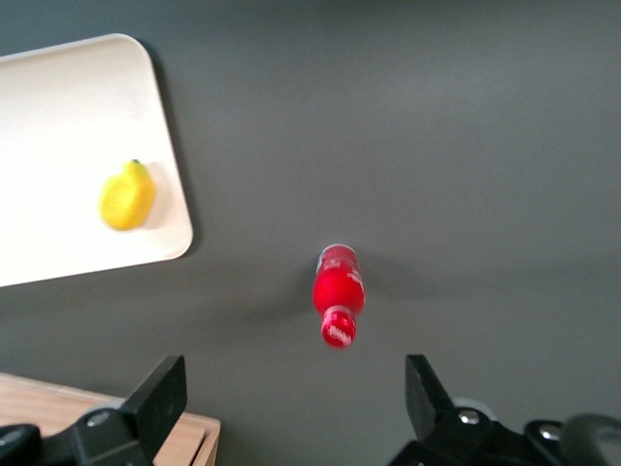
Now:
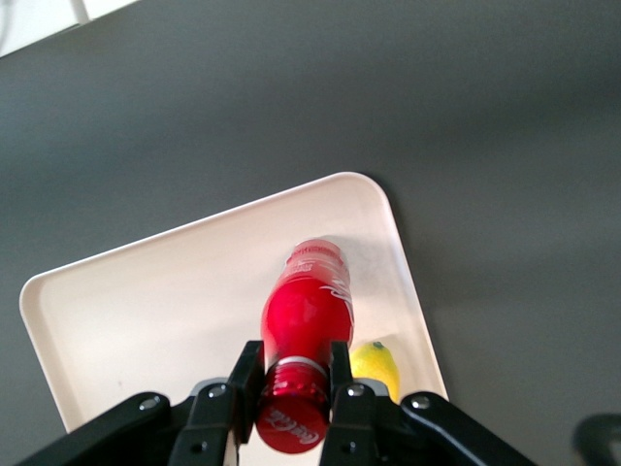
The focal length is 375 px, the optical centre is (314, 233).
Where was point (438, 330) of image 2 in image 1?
[181, 162]
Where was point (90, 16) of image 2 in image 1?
out of view
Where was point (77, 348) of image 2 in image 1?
out of view
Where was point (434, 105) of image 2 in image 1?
out of view
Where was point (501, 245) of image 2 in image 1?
[224, 105]
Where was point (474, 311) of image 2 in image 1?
[205, 150]
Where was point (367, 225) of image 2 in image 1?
[136, 79]
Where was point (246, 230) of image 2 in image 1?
[48, 72]
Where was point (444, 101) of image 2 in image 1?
out of view
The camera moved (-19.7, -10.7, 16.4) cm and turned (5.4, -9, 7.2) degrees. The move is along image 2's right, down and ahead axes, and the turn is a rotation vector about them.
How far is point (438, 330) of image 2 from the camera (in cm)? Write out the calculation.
Same point in image 1: (181, 162)
Lens distortion: small
Corrected for the turn = (181, 162) rotated by (-5.4, 9, -7.2) degrees = (240, 213)
Disparity in x = 240 − 438 = -198 px
Pixels from centre = 240 − 314 = -74 px
Depth = (focal length × move right − pixels from centre × move ahead) ÷ disparity = (375 × (-19.7) − (-74) × 16.4) ÷ (-198) = (-7387.5 − (-1213.6)) ÷ (-198) = -6173.9 ÷ (-198) = 31.2 cm
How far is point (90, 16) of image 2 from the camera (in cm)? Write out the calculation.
Same point in image 1: out of view, so can't triangulate
Estimated depth ≈ 32.8 cm
